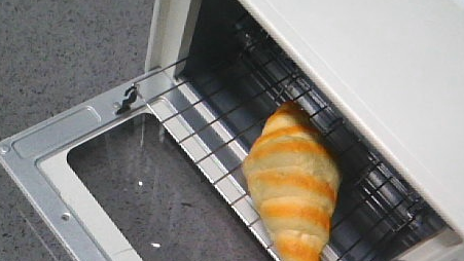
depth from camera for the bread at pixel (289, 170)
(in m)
approx. 0.385 m

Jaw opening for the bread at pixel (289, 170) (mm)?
approx. 71 mm

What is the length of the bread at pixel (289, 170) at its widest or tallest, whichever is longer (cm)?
approx. 11.4 cm

